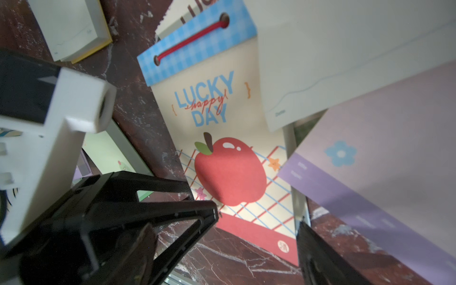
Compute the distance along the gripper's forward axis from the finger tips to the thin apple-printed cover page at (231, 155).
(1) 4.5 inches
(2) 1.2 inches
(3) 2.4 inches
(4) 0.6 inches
(2)

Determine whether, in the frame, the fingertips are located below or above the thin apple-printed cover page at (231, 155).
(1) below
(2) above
(1)

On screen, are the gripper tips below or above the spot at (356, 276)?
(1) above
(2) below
(1)

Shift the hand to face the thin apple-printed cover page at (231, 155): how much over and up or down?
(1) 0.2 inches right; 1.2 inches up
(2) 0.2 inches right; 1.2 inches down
(1)

